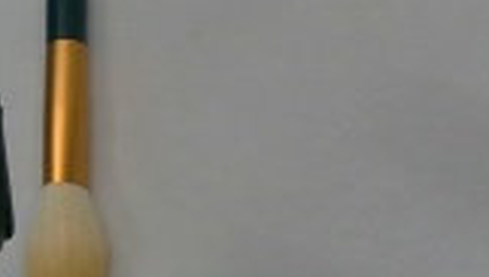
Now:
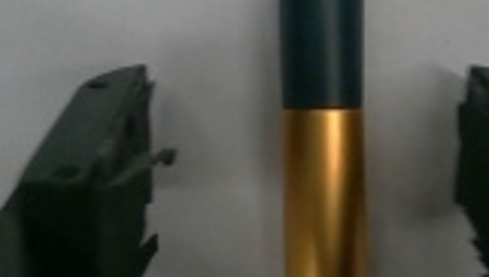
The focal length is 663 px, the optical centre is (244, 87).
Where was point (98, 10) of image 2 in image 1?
out of view
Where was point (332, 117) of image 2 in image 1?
[63, 44]
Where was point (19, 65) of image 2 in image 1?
out of view
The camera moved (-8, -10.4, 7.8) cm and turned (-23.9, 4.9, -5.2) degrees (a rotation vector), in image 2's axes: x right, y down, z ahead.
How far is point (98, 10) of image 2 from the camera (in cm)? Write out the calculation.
Match in image 1: out of view, so can't triangulate
Estimated depth ≈ 11.0 cm
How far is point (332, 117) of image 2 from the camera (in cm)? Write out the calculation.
Match in image 1: (63, 44)
Lens distortion: small
With the camera's turn undone = (63, 44) rotated by (23.9, -4.9, 5.2) degrees = (-10, -289)
Disparity in y = -289 - 117 = -406 px
Pixels from centre = -289 - 87 = -376 px
Depth = (focal length · move down - pixels from centre · move ahead) / disparity = (663 · (-10.4) - (-376) · 7.8) / (-406) = (-6895.2 - (-2932.8)) / (-406) = -3962.4 / (-406) = 9.8 cm
